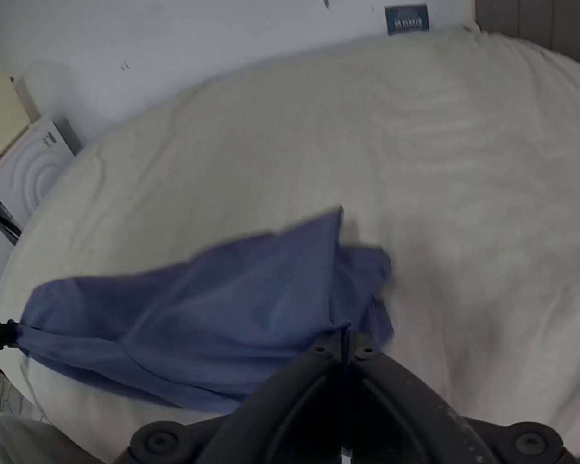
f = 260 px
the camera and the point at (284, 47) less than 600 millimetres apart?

no

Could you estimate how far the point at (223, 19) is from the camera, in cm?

82.7 centimetres

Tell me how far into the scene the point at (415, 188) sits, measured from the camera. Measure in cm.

23.8 centimetres

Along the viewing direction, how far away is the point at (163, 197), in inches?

15.4 inches

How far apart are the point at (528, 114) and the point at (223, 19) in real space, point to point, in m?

1.105 metres

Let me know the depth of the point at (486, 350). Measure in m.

0.128 metres

